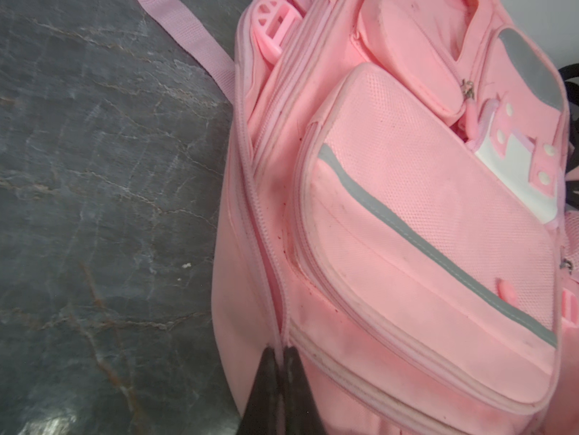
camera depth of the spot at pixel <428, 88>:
16.6 cm
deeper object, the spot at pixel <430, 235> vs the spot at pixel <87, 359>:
The spot at pixel <430, 235>
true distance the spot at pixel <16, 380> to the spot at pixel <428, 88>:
26.1 cm
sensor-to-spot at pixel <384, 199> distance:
13.1 cm
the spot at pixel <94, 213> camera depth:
12.0 cm
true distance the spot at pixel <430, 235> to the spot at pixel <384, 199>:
3.6 cm
